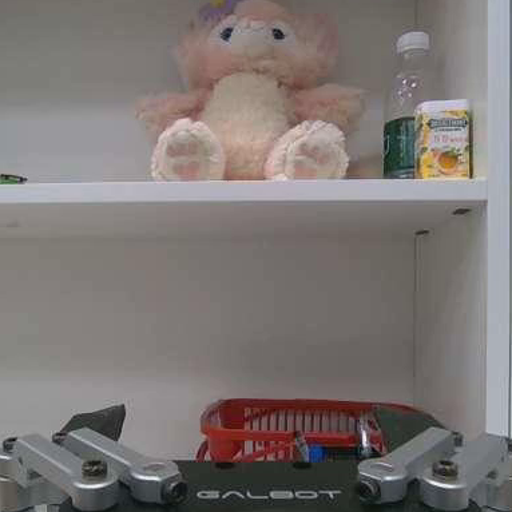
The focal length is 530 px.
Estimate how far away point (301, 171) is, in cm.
47.6
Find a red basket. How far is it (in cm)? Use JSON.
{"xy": [325, 419], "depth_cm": 66.9}
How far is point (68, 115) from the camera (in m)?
0.722
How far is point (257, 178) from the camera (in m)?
0.545
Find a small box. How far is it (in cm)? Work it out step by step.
Location: (443, 120)
Edges: (416, 139), (471, 139)
Apparent size = 471 - 416 = 55 px
True size ≈ 4.7 cm
Depth = focal length · true size / apparent size = 530 · 4.7 / 55 = 45.3 cm
